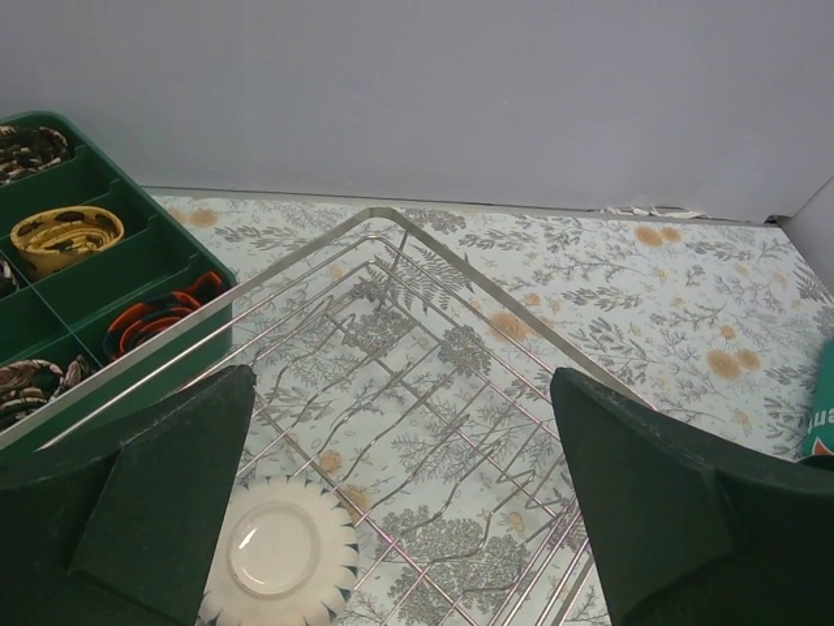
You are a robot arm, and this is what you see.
- Say whether the arm needs to shift left or right to align with the white bowl @ (276,554). Use a full sentence.
- The white bowl @ (276,554) is positioned to the gripper's left.
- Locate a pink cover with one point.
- I can't see the pink cover here.
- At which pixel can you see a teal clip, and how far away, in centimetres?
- No teal clip in view, so I can't say.
